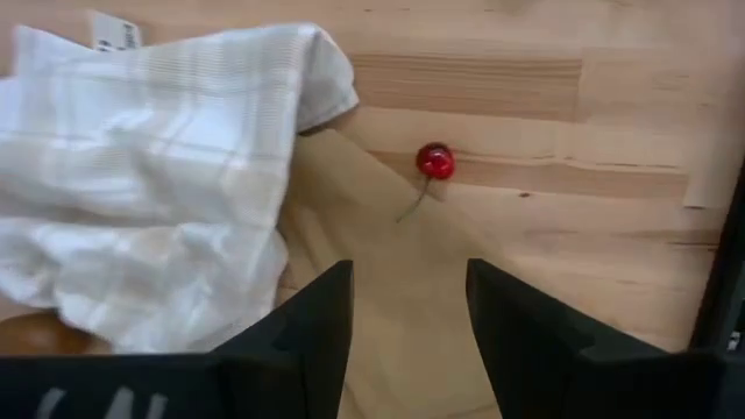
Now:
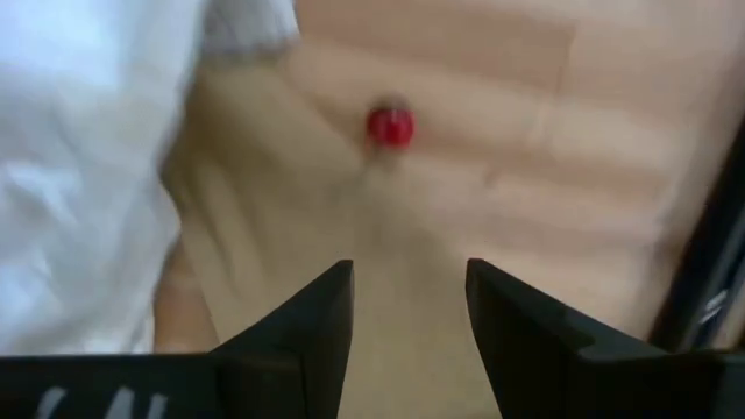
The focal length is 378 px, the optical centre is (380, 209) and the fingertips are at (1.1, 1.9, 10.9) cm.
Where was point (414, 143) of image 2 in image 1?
[458, 173]
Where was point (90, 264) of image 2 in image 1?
[238, 288]
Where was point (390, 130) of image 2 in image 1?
[434, 164]
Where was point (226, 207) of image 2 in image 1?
[318, 238]
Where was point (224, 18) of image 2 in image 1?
[306, 104]
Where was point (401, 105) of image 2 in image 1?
[443, 144]
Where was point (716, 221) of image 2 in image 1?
[742, 211]
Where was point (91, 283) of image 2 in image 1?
[237, 300]
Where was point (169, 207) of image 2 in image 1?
[280, 243]
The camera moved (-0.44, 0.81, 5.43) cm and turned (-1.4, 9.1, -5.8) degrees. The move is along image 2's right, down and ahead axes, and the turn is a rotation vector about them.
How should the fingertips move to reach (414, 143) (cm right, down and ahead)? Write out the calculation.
In image 1: (458, 173)
Lens distortion: small
Corrected for the turn = (458, 173) rotated by (1.4, -9.1, 5.8) degrees = (401, 169)
Parallax in y = 169 - 143 = 26 px
Pixels from centre = 169 - 209 = -40 px
Depth = (focal length * move down - pixels from centre * move ahead) / parallax = (378 * 0.81 - (-40) * 5.43) / 26 = (306.18 - (-217.2)) / 26 = 523.38 / 26 = 20.1 cm
Right of the camera = (x - centre x) * depth / focal length = (414 - 380) * 20.1 / 378 = 1.8 cm
Down from the camera = (y - centre y) * depth / focal length = (143 - 209) * 20.1 / 378 = -3.5 cm
Offset = (right, down, depth) - fingertips = (1.8, -3.5, 20.1) - (1.1, 1.9, 10.9) = (0.7, -5.4, 9.2) cm
If I closed now, would that point be between the fingertips? no
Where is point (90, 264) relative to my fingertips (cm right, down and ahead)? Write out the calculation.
In image 1: (238, 288)
Lens distortion: small
Corrected for the turn = (238, 288) rotated by (1.4, -9.1, 5.8) degrees = (158, 265)
Parallax in x = 158 - 90 = 68 px
Pixels from centre = 158 - 380 = -222 px
Depth = (focal length * move right - pixels from centre * move ahead) / parallax = (378 * (-0.44) - (-222) * 5.43) / 68 = (-166.32 - (-1205.46)) / 68 = 1039.14 / 68 = 15.3 cm
Right of the camera: about -11.9 cm
Down from the camera: about 2.3 cm
Offset = (right, down, depth) - fingertips = (-11.9, 2.3, 15.3) - (1.1, 1.9, 10.9) = (-13.0, 0.4, 4.4) cm
If I closed now, would that point be between the fingertips? no
